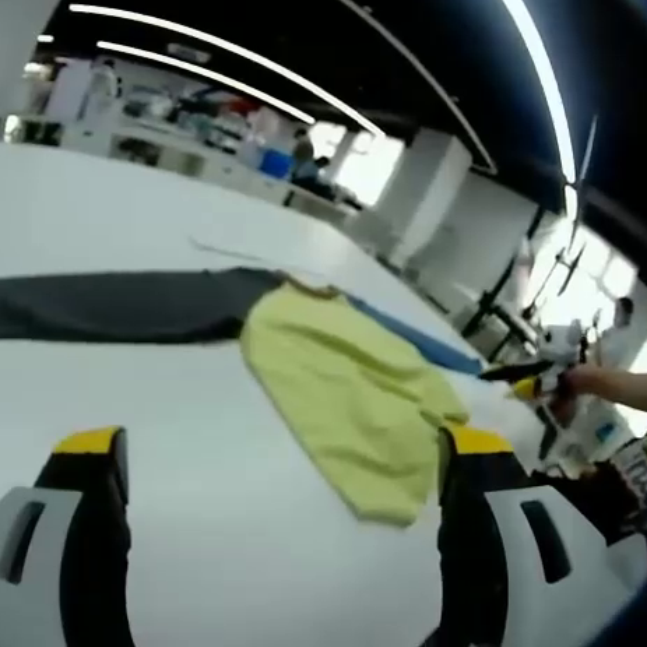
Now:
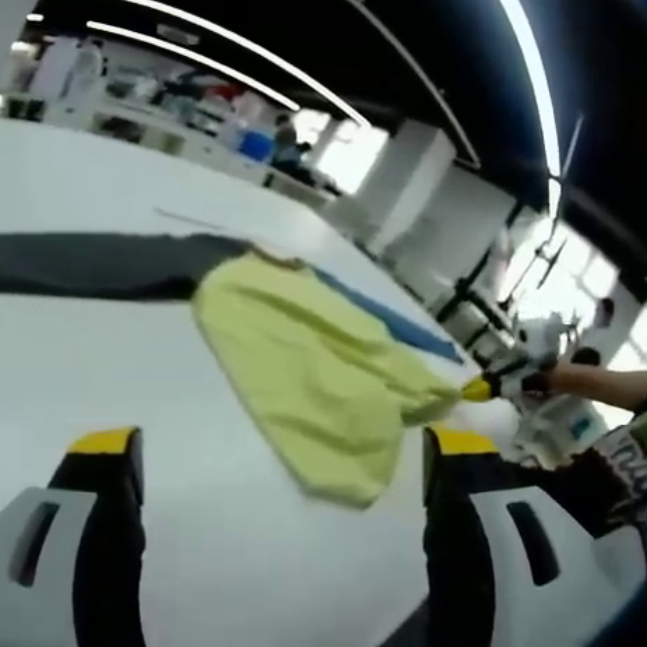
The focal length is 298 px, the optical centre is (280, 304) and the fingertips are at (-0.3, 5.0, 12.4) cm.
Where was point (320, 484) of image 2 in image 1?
[369, 509]
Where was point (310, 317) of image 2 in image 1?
[349, 348]
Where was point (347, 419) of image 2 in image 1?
[389, 447]
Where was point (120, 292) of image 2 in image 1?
[170, 336]
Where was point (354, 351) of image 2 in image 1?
[390, 378]
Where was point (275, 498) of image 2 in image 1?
[323, 521]
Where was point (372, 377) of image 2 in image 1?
[407, 403]
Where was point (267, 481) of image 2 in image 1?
[315, 506]
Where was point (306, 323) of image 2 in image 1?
[346, 354]
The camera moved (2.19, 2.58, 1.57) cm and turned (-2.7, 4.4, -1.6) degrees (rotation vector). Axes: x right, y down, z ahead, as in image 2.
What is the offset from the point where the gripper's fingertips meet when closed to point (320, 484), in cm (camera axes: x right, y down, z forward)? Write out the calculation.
Same point in image 1: (369, 509)
Lens distortion: too large to triangulate
Depth ~ 18.3 cm
Right of the camera ~ 2.9 cm
Down from the camera ~ 12.8 cm
Offset = (right, down, depth) - fingertips = (2.9, 12.8, 18.3) - (-0.3, 5.0, 12.4) = (3.2, 7.8, 5.9) cm
Would the fingertips close on that exact spot? no
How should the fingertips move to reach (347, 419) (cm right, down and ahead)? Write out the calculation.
Same point in image 1: (389, 447)
Lens distortion: too large to triangulate
Depth ~ 24.3 cm
Right of the camera ~ 5.9 cm
Down from the camera ~ 10.1 cm
Offset = (right, down, depth) - fingertips = (5.9, 10.1, 24.3) - (-0.3, 5.0, 12.4) = (6.2, 5.1, 11.9) cm
Would the fingertips close on that exact spot? no
